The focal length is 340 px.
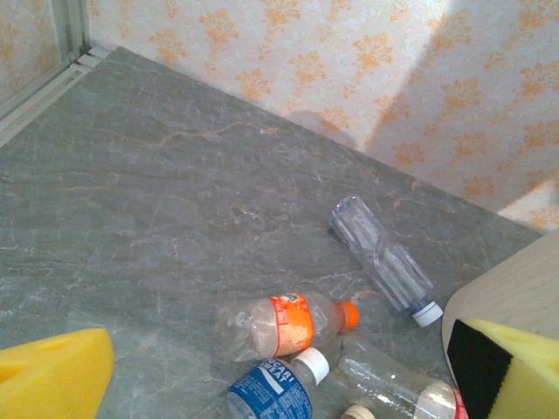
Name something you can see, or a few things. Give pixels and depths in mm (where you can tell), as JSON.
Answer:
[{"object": "blue-labelled bottle", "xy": [271, 391], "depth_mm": 275}, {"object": "orange-labelled bottle", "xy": [284, 325], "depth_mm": 318}, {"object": "clear bottle", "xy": [384, 262]}]

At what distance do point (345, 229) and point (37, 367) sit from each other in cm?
39.9

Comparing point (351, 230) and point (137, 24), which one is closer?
point (351, 230)

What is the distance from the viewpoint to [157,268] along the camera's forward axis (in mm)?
366

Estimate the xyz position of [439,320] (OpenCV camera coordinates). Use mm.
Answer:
(217, 146, 451)

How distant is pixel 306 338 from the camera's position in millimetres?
327

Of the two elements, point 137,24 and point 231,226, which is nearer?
point 231,226

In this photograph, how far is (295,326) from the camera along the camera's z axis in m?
0.323

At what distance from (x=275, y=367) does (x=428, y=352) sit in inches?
8.95

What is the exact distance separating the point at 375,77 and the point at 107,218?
40.8 centimetres

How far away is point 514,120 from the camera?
50.0 centimetres

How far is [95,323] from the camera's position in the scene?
31.7cm

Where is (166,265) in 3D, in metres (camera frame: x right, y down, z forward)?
(-0.118, 0.060, 0.371)

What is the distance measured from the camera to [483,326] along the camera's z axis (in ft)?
0.267

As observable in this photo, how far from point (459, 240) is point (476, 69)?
0.854ft

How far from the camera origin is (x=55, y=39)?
521mm

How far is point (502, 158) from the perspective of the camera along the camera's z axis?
1.806ft

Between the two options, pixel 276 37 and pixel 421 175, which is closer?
pixel 276 37
